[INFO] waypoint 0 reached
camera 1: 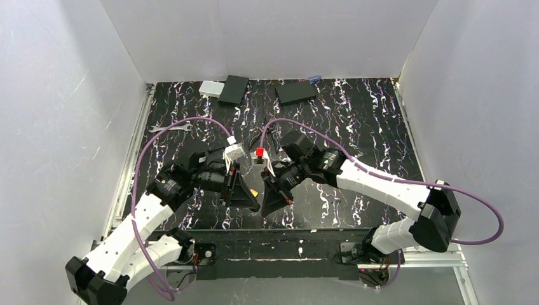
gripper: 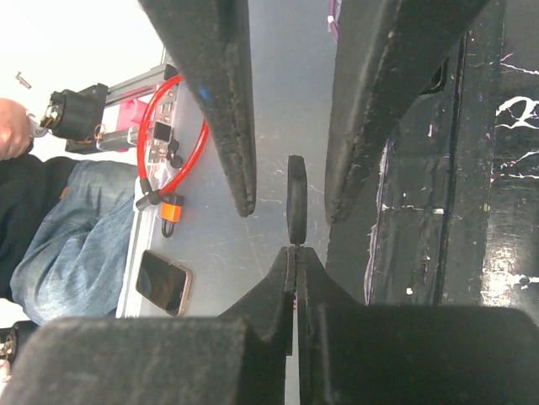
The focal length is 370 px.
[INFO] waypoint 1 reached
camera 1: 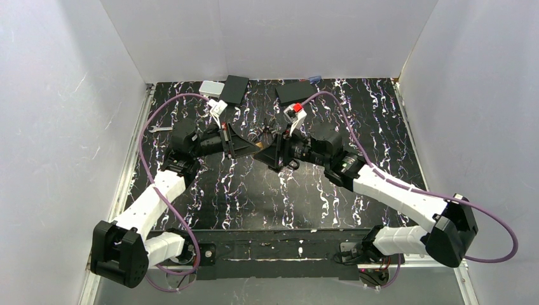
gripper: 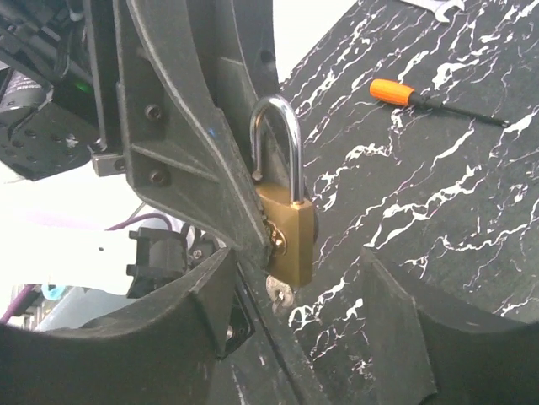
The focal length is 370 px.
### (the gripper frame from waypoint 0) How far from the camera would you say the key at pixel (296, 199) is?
About 4.6 in.

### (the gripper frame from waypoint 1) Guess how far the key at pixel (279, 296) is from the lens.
Somewhere near 5.9 in.

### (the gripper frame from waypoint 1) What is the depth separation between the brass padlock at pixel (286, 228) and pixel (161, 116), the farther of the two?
I'd say 1.4 in.

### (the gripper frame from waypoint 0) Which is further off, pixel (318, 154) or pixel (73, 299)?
I'd go with pixel (73, 299).

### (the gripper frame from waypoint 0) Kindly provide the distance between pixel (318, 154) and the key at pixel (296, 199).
About 12.4 in apart.

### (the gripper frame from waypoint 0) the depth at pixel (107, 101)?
It's roughly 35.0 in from the lens.

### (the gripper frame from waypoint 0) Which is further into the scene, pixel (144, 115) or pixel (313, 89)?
The farther one is pixel (144, 115).

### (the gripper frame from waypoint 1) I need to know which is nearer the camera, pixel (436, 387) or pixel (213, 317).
Should be pixel (436, 387).

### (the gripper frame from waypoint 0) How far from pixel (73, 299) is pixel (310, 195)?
20.5 in

